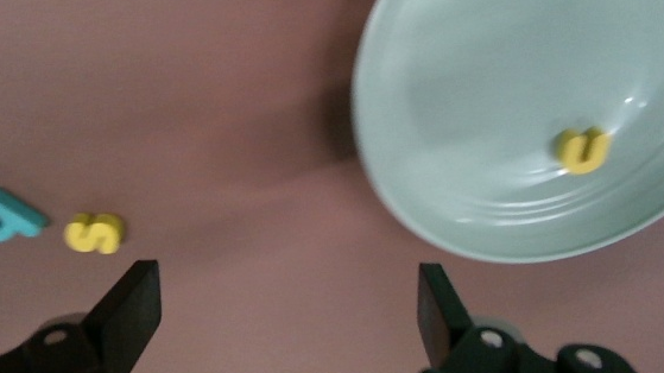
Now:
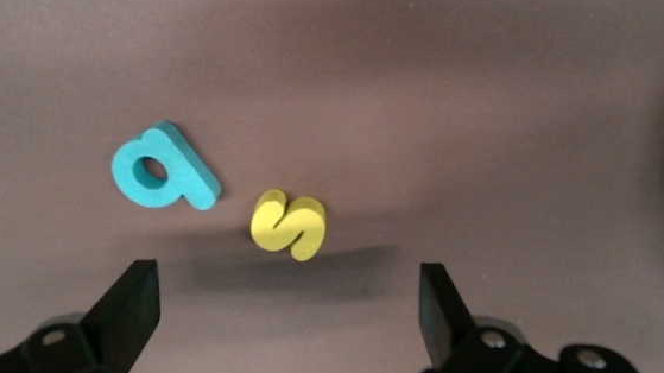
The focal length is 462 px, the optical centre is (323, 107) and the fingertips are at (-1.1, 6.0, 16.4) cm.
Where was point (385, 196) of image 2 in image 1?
[156, 202]
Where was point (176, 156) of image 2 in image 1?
[1, 209]
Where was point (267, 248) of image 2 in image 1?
[82, 251]
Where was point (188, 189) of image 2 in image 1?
[19, 227]
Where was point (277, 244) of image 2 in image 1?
[88, 247]
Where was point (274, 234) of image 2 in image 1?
[85, 242]
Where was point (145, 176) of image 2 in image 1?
out of view
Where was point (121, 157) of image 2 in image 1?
out of view
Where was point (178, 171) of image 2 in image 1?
[9, 218]
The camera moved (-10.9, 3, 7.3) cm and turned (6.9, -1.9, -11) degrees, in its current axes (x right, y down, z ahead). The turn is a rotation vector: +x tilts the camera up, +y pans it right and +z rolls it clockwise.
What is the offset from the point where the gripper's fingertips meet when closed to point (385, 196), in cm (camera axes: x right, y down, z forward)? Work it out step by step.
In image 1: (156, 202)
Lens distortion: small
Without the rotation = (156, 202) rotated by (-6.9, 1.9, 11) degrees = (148, 227)
Parallax in x = 148 - 385 = -237 px
Pixels from centre = 148 - 323 = -175 px
Depth = (focal length * move right - pixels from centre * move ahead) / parallax = (462 * (-10.9) - (-175) * 7.3) / (-237) = (-5035.8 - (-1277.5)) / (-237) = -3758.3 / (-237) = 15.9 cm
Right of the camera = (x - centre x) * depth / focal length = (385 - 323) * 15.9 / 462 = 2.1 cm
Down from the camera = (y - centre y) * depth / focal length = (196 - 107) * 15.9 / 462 = 3.1 cm
Offset = (right, down, depth) - fingertips = (2.1, 3.1, 15.9) - (-1.1, 6.0, 16.4) = (3.2, -2.9, -0.5) cm
Between the fingers? no
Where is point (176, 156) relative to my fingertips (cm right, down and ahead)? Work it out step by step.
In image 1: (1, 209)
Lens distortion: small
Without the rotation = (1, 209) rotated by (-6.9, 1.9, 11) degrees = (-3, 203)
Parallax in x = -3 - 176 = -179 px
Pixels from centre = -3 - 323 = -326 px
Depth = (focal length * move right - pixels from centre * move ahead) / parallax = (462 * (-10.9) - (-326) * 7.3) / (-179) = (-5035.8 - (-2379.8)) / (-179) = -2656 / (-179) = 14.8 cm
Right of the camera = (x - centre x) * depth / focal length = (176 - 323) * 14.8 / 462 = -4.7 cm
Down from the camera = (y - centre y) * depth / focal length = (156 - 107) * 14.8 / 462 = 1.6 cm
Offset = (right, down, depth) - fingertips = (-4.7, 1.6, 14.8) - (-1.1, 6.0, 16.4) = (-3.6, -4.4, -1.6) cm
Between the fingers? no
